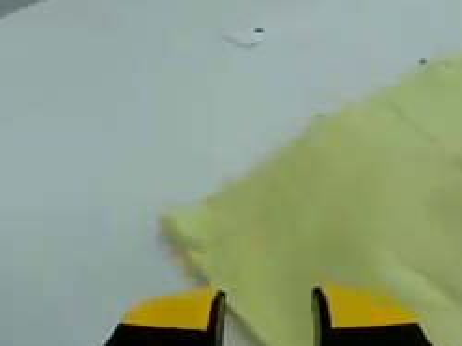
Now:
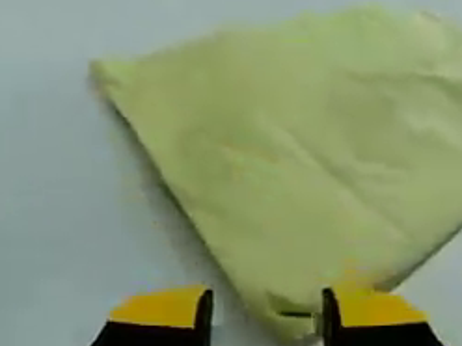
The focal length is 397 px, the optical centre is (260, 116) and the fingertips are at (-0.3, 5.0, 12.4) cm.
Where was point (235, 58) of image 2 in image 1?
[321, 170]
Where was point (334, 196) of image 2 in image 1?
out of view
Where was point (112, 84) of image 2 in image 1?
[194, 247]
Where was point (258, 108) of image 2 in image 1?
[365, 237]
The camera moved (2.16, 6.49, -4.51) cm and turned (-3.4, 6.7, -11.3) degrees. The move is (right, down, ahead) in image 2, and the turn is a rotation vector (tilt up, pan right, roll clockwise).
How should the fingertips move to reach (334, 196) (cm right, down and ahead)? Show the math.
In image 1: out of view, so can't triangulate
Depth ≈ 18.6 cm
Right of the camera ≈ 3.5 cm
Down from the camera ≈ 3.9 cm
From the fingertips = (right, down, depth) − fingertips = (3.5, 3.9, 18.6) − (-0.3, 5.0, 12.4) = (3.8, -1.1, 6.2) cm
Would the fingertips close on that exact spot? no
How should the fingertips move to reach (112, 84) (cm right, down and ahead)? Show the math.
In image 1: (194, 247)
Lens distortion: small
Without the rotation = (194, 247) rotated by (3.4, -6.7, 11.3) degrees = (124, 205)
Disparity in y = 205 − 84 = 121 px
Pixels from centre = 205 − 116 = 89 px
Depth = (focal length × move down − pixels from centre × move ahead) / disparity = (397 × 6.49 − 89 × (-4.51)) / 121 = (2576.53 − (-401.39)) / 121 = 2977.92 / 121 = 24.6 cm
Right of the camera ≈ -9.7 cm
Down from the camera ≈ -2.1 cm
From the fingertips = (right, down, depth) − fingertips = (-9.7, -2.1, 24.6) − (-0.3, 5.0, 12.4) = (-9.4, -7.1, 12.2) cm
Would the fingertips close on that exact spot? no
